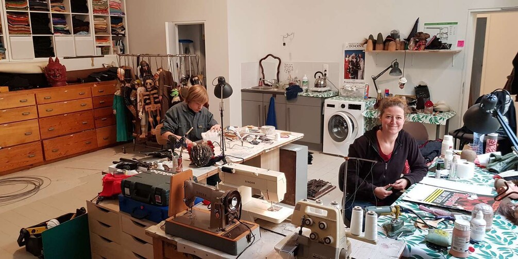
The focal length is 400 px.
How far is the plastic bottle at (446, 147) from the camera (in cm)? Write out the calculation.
Endpoints: (446, 135), (444, 157)
Real size: about 17.4 cm
Size in the image = sqrt((446 - 444)^2 + (157 - 135)^2) = 22 px
Distance = focal length * real size / size in the image = 400 * 17.4 / 22 = 316.4 cm
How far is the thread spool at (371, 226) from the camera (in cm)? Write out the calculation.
Endpoints: (371, 211), (371, 240)
Real size: about 13.7 cm
Size in the image = 240 - 211 = 29 px
Distance = focal length * real size / size in the image = 400 * 13.7 / 29 = 189.0 cm
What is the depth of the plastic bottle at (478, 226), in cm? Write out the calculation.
Endpoints: (478, 210), (478, 241)
Real size: about 14.5 cm
Size in the image = 241 - 210 = 31 px
Distance = focal length * real size / size in the image = 400 * 14.5 / 31 = 187.1 cm
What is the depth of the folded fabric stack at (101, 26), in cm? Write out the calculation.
Endpoints: (100, 17), (100, 34)
Real size: about 29.4 cm
Size in the image = 34 - 17 = 17 px
Distance = focal length * real size / size in the image = 400 * 29.4 / 17 = 691.8 cm
